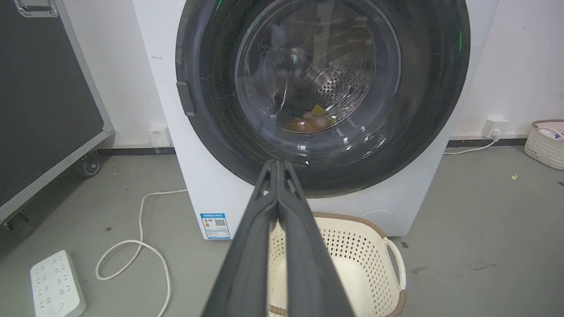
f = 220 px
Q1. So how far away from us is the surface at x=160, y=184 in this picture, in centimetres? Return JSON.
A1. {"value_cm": 93.7}

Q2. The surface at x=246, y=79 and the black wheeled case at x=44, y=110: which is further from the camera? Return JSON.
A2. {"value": "black wheeled case at x=44, y=110"}

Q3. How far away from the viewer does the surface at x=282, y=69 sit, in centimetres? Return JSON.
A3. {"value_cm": 42.7}

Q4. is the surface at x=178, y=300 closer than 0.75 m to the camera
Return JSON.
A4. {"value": true}

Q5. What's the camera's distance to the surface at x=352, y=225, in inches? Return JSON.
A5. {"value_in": 21.7}

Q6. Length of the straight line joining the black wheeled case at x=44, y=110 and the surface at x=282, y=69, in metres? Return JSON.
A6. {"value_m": 0.905}

